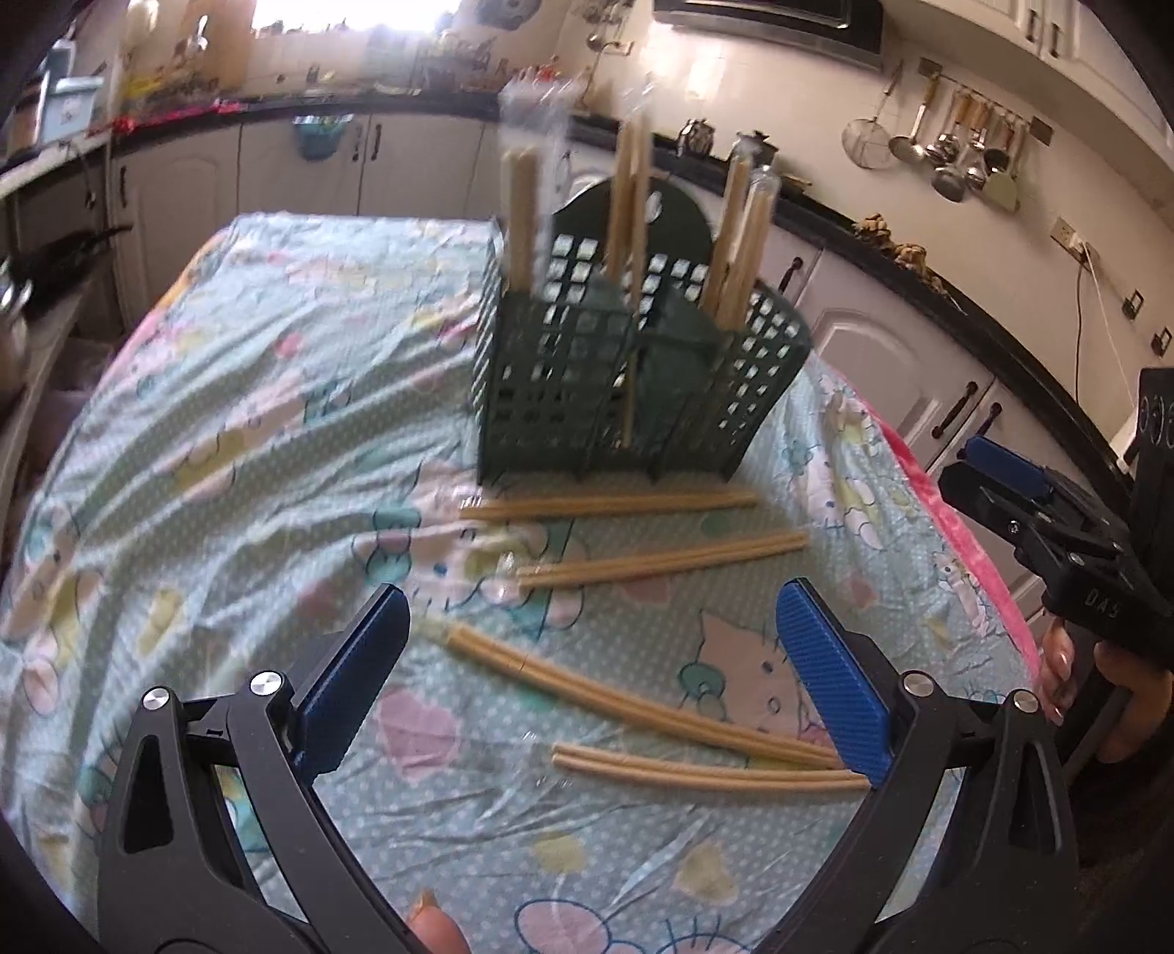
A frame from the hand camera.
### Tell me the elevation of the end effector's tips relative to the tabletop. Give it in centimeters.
The tips are 7cm up.

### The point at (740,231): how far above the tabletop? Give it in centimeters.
Its height is 14cm.

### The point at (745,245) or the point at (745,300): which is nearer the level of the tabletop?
The point at (745,300) is lower.

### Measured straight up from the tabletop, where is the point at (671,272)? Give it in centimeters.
It's 10cm up.

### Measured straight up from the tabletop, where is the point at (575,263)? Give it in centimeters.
It's 10cm up.

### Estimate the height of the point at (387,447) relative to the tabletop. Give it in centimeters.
Its height is 0cm.

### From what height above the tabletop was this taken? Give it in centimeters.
It's 18cm up.

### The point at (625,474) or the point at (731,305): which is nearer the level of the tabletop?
The point at (625,474) is lower.

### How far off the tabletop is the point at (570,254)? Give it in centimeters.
It's 10cm up.

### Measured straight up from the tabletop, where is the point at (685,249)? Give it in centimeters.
Its height is 12cm.

